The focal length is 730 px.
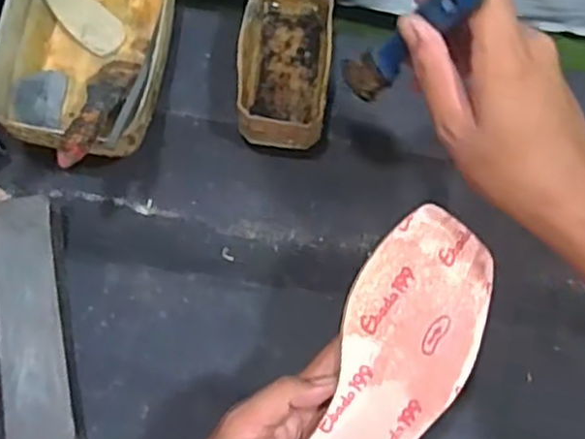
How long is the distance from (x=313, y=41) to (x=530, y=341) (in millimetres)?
312

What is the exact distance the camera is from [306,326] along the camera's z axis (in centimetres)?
59.9

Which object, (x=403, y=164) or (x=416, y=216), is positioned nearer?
(x=416, y=216)

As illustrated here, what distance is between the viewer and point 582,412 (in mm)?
584

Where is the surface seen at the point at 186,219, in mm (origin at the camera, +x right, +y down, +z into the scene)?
(-95, 0, 656)

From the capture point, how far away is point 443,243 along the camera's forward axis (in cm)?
46.3

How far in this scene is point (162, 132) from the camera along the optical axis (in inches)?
25.03

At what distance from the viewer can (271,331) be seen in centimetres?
59.3

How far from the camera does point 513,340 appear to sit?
59.7 cm

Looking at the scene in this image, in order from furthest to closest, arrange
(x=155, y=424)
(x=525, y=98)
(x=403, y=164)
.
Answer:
(x=403, y=164)
(x=155, y=424)
(x=525, y=98)

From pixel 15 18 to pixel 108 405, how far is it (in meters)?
0.319

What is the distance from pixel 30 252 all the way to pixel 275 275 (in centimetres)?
19.6

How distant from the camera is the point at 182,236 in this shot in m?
0.646

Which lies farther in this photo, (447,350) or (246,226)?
(246,226)

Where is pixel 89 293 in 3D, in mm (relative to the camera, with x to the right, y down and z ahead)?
(-165, 60, 596)

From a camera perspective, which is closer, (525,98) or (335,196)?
(525,98)

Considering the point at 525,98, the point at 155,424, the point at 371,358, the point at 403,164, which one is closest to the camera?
the point at 525,98

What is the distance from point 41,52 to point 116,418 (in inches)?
12.34

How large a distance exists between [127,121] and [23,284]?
0.485 feet

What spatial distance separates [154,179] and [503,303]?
0.318m

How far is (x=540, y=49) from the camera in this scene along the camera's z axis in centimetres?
36.9

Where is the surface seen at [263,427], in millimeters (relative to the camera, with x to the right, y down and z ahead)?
(-17, 123, 434)

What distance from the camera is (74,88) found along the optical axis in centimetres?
63.1
